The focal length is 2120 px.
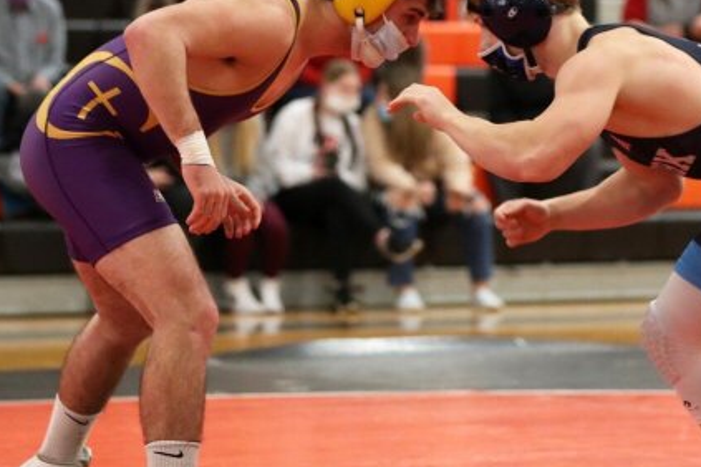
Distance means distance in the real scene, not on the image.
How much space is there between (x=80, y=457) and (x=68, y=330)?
5.17 m

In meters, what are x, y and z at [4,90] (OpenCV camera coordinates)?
(-1.82, -0.75, 11.22)

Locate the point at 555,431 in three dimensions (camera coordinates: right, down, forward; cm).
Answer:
(64, 62, 661)

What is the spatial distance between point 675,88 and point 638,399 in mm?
3293

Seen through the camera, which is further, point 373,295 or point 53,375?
point 373,295

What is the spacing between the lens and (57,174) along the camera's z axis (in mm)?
4764

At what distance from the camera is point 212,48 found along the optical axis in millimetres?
4605

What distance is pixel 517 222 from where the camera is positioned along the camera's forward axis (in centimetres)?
462

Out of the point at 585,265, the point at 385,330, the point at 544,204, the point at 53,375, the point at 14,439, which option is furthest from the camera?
the point at 585,265

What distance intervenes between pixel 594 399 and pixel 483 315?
11.3ft

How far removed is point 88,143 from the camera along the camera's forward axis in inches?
188

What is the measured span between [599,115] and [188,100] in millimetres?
928

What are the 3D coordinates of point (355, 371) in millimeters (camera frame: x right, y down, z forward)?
(20, 549, 8439)

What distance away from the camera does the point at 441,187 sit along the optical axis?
37.1 feet

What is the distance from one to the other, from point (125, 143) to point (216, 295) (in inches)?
250

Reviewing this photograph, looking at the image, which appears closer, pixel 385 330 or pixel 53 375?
pixel 53 375

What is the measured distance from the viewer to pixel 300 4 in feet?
15.7

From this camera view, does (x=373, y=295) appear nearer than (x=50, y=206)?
No

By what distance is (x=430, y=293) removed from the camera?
1159cm

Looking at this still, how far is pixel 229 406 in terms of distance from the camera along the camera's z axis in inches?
287

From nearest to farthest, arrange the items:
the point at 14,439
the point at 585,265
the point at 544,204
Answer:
the point at 544,204 < the point at 14,439 < the point at 585,265

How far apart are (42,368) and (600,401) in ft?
7.81

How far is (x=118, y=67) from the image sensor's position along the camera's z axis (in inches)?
189
